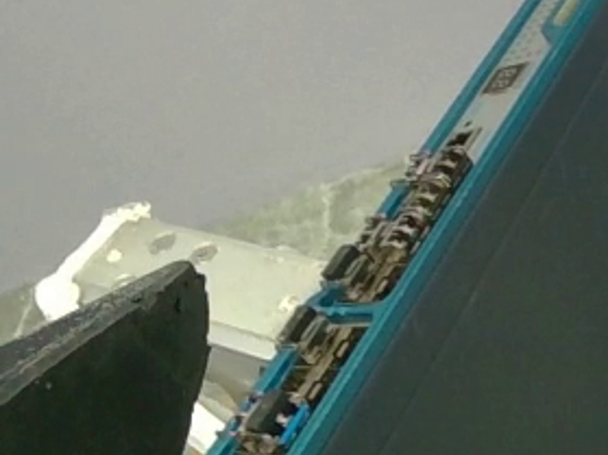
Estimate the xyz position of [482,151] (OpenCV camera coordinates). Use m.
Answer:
(0.058, -0.024, 0.299)

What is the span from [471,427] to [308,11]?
17.07 inches

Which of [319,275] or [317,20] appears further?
[317,20]

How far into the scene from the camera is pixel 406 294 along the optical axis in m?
0.262

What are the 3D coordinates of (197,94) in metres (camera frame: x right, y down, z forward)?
(-0.070, -0.093, 0.685)

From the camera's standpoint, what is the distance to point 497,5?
0.666 m

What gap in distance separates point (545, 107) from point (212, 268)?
0.404 ft

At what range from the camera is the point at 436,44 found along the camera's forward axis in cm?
68.1

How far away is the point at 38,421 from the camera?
10.3 cm

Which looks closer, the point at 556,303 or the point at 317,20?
the point at 556,303

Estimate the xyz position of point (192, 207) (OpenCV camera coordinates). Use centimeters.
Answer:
(-7.9, -1.6, 74.9)

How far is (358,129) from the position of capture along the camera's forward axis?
723mm

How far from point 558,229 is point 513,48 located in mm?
80

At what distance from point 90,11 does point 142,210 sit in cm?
30.6

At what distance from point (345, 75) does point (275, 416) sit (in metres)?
0.468

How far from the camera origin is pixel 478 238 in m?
0.280

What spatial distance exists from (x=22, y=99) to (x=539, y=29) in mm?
422

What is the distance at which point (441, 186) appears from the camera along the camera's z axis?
288 mm

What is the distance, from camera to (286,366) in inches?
10.48

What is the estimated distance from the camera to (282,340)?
27.0 centimetres
